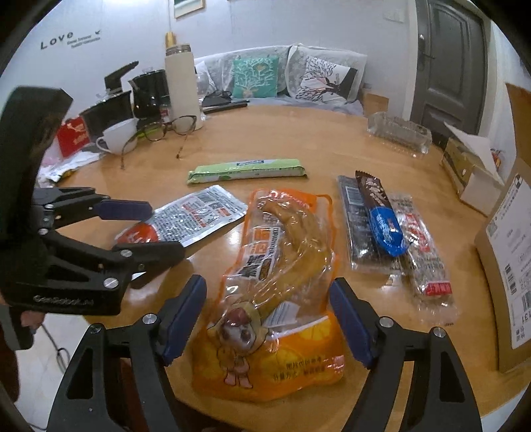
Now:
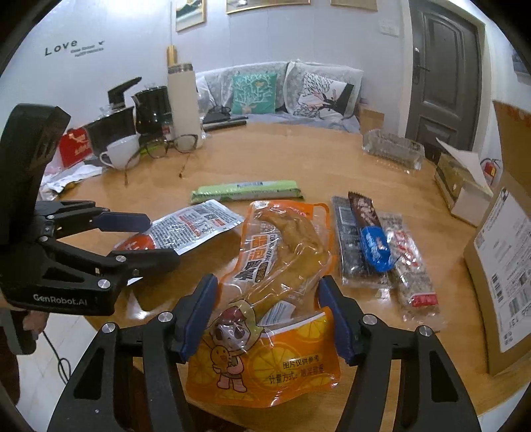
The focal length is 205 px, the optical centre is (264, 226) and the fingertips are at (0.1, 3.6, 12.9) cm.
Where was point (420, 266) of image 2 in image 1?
[432, 251]
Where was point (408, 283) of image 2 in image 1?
[421, 270]
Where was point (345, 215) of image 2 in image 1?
[353, 195]
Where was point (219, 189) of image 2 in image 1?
[218, 168]
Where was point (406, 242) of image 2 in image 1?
[418, 225]
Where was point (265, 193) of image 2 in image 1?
[267, 172]
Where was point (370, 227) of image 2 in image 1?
[380, 208]
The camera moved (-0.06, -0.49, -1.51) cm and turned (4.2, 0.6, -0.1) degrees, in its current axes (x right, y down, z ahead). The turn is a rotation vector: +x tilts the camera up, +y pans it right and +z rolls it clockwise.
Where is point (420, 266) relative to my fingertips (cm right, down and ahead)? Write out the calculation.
Same point in image 1: (432, 251)
Lens distortion: too large to triangulate
Estimated depth ≈ 14.2 cm
Right of the camera ≈ 13.9 cm
Down from the camera ≈ 3.6 cm
Offset = (right, down, depth) - fingertips = (13.9, 3.6, 14.2) - (0.1, 3.6, 12.9) = (13.8, 0.0, 1.3) cm
Between the fingers? no
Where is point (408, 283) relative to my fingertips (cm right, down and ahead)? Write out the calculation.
Same point in image 1: (421, 270)
Lens distortion: too large to triangulate
Estimated depth ≈ 13.1 cm
Right of the camera ≈ 11.7 cm
Down from the camera ≈ 4.6 cm
Offset = (right, down, depth) - fingertips = (11.7, 4.6, 13.1) - (0.1, 3.6, 12.9) = (11.6, 1.0, 0.2) cm
Between the fingers? no
